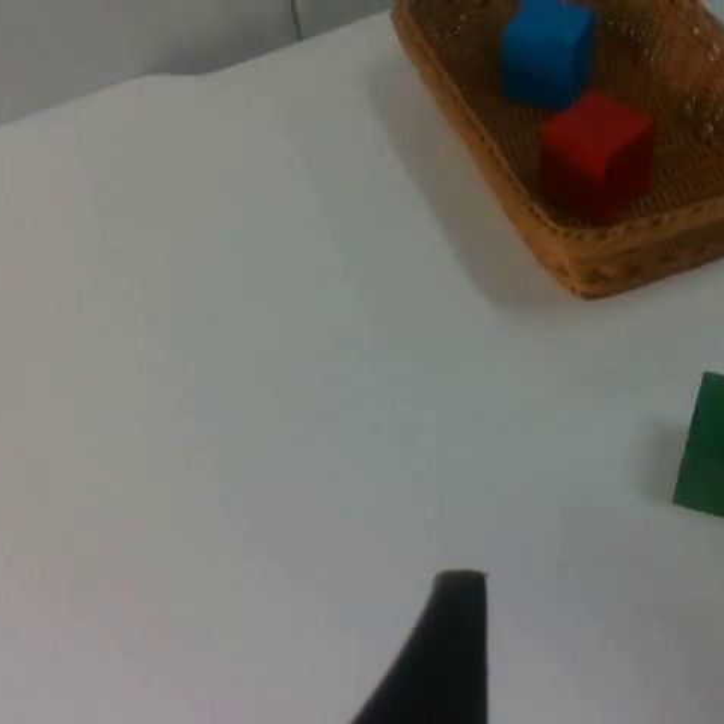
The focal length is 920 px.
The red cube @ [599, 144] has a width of 0.068 m.
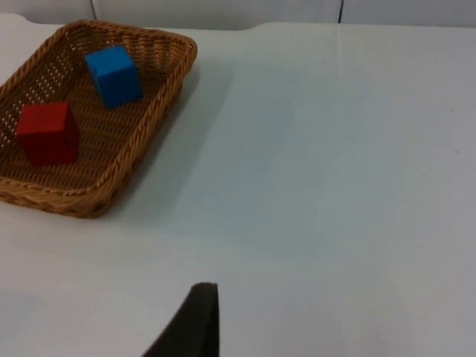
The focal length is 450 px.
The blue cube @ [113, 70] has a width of 0.053 m.
